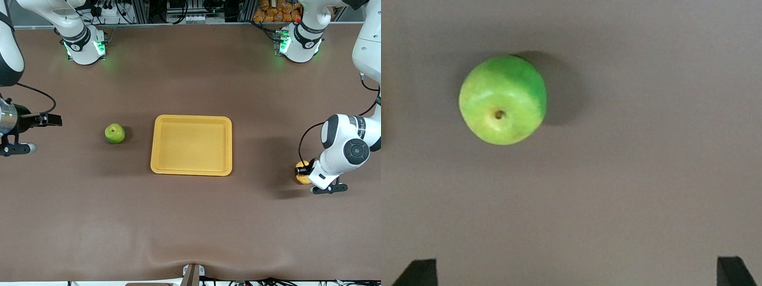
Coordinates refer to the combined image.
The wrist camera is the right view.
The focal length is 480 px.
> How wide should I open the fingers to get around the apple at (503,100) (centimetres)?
Around 7.9 cm.
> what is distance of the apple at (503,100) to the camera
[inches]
Around 16.5 in.
